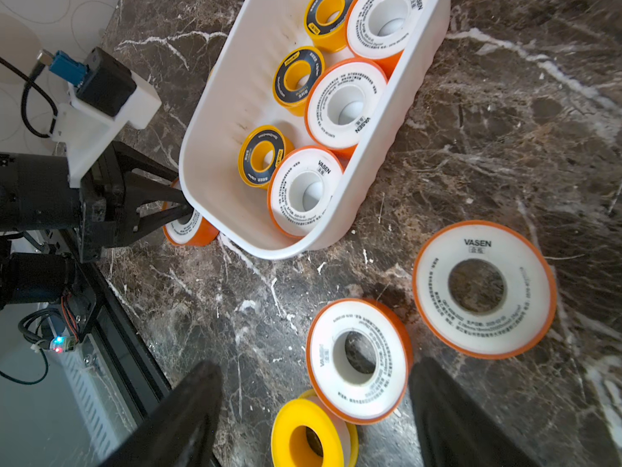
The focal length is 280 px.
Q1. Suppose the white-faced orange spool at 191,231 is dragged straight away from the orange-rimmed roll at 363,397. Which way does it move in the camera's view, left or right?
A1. Left

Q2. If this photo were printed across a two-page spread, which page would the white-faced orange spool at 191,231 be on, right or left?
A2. Left

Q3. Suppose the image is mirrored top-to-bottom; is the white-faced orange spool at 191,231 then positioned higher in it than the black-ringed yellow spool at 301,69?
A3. Yes

